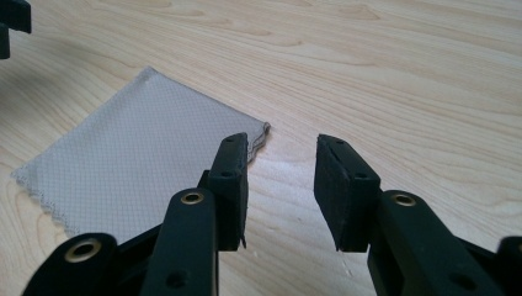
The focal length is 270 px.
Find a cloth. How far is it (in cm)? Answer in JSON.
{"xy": [106, 178], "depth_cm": 17.9}
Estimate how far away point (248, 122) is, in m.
0.192
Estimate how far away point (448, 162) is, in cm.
15.8
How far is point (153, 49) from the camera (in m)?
0.258
